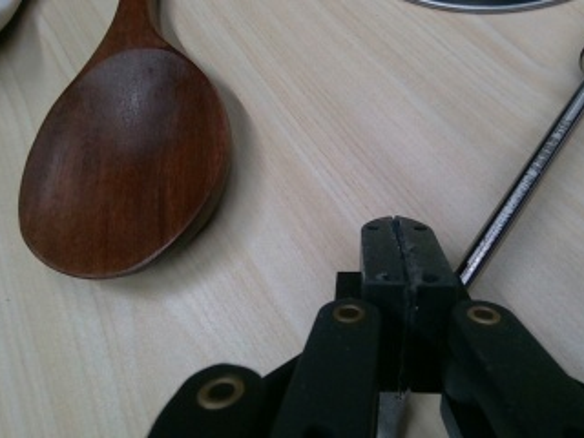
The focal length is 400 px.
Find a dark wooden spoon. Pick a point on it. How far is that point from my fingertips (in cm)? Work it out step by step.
Where the fingertips would meet: at (384, 242), depth ≈ 11.2 cm
Dark wooden spoon: at (130, 159), depth ≈ 13.9 cm
Forward = object depth - fingertip depth = 13.9 - 11.2 = 2.7 cm
Right of the fingertips ≈ -8.7 cm
Down from the fingertips ≈ -2.7 cm
Distance = √(forward² + right² + down²) = √(2.7² + (-8.7)² + (-2.7)²) = 9.5 cm
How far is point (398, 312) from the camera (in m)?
0.074
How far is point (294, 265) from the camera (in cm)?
12.6
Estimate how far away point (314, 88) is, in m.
0.152
